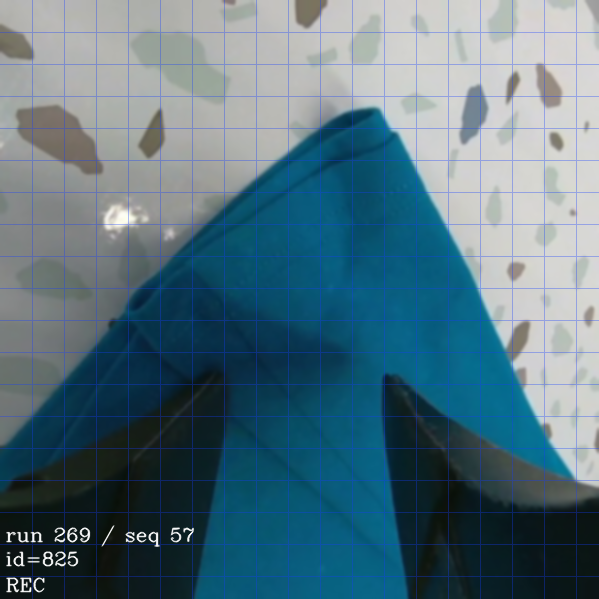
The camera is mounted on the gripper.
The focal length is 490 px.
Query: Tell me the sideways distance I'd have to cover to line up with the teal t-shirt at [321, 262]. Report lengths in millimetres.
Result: right 6
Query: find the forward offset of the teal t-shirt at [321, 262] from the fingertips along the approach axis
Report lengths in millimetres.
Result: 34
